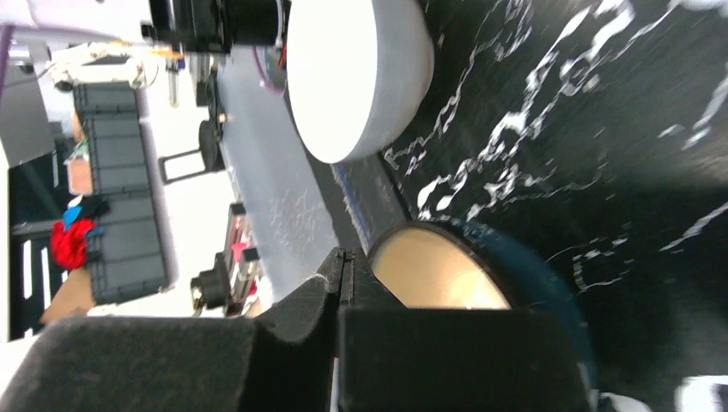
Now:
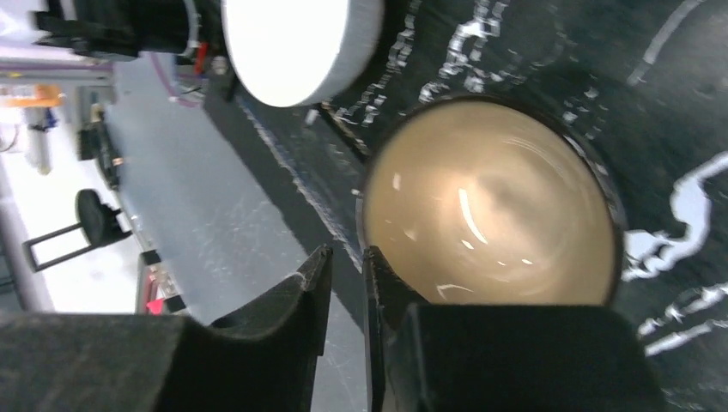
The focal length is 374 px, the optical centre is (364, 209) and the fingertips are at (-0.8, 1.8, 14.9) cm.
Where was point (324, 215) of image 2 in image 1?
[363, 240]
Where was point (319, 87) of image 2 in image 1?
[358, 144]
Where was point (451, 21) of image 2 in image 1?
[498, 106]
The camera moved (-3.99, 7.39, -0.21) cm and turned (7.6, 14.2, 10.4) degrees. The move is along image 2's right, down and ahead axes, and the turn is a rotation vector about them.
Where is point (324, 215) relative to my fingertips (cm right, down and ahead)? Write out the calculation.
In image 1: (363, 240)
Lens distortion: small
Without the rotation = (363, 240) rotated by (-7.6, -14.2, -10.4) degrees = (278, 301)
Shift in y = 301 - 215 = 86 px
Pixels from centre = 301 - 209 = 92 px
Depth = (focal length * move down - pixels from centre * move ahead) / shift = (374 * 7.39 - 92 * (-0.21)) / 86 = (2763.86 - (-19.32)) / 86 = 2783.18 / 86 = 32.4 cm
Right of the camera = (x - centre x) * depth / focal length = (324 - 364) * 32.4 / 374 = -3.5 cm
Down from the camera = (y - centre y) * depth / focal length = (215 - 209) * 32.4 / 374 = 0.5 cm
Offset = (right, down, depth) - fingertips = (-3.5, 0.5, 32.4) - (-0.8, 1.8, 14.9) = (-2.7, -1.3, 17.5) cm
Would closing now pinch that exact spot? no
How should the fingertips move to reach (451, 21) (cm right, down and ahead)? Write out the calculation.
In image 1: (498, 106)
Lens distortion: small
Without the rotation = (498, 106) rotated by (-7.6, -14.2, -10.4) degrees = (384, 149)
Shift in y = 149 - 21 = 128 px
Pixels from centre = 149 - 209 = -60 px
Depth = (focal length * move down - pixels from centre * move ahead) / shift = (374 * 7.39 - (-60) * (-0.21)) / 128 = (2763.86 - 12.6) / 128 = 2751.26 / 128 = 21.5 cm
Right of the camera = (x - centre x) * depth / focal length = (451 - 364) * 21.5 / 374 = 5.0 cm
Down from the camera = (y - centre y) * depth / focal length = (21 - 209) * 21.5 / 374 = -10.8 cm
Offset = (right, down, depth) - fingertips = (5.0, -10.8, 21.5) - (-0.8, 1.8, 14.9) = (5.8, -12.6, 6.6) cm
Would closing now pinch that exact spot? no
